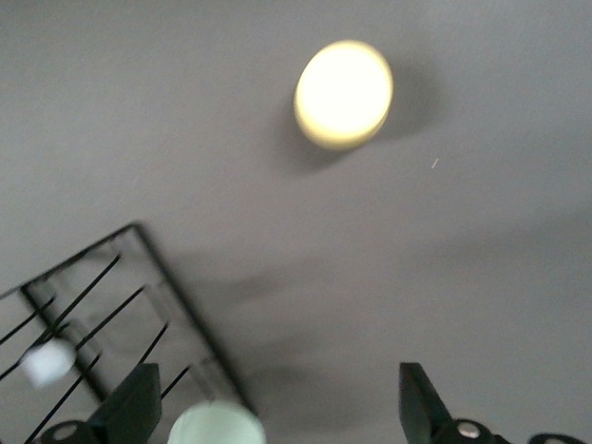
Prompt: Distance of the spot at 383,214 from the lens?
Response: It's 35.1 centimetres away.

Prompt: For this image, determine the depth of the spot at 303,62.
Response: 32.8 centimetres or so.

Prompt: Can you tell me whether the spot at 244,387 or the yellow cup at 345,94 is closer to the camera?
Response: It looks like the yellow cup at 345,94 is nearer.

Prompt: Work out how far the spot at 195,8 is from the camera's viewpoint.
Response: I'd estimate 32.3 centimetres.

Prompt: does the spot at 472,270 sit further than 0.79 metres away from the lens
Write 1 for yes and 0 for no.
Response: 0

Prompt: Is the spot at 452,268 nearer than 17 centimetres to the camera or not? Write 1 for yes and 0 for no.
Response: 0

